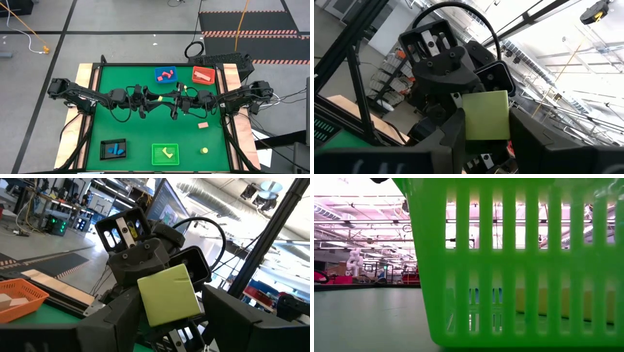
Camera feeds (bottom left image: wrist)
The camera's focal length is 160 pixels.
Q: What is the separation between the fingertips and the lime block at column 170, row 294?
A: Approximately 12 mm.
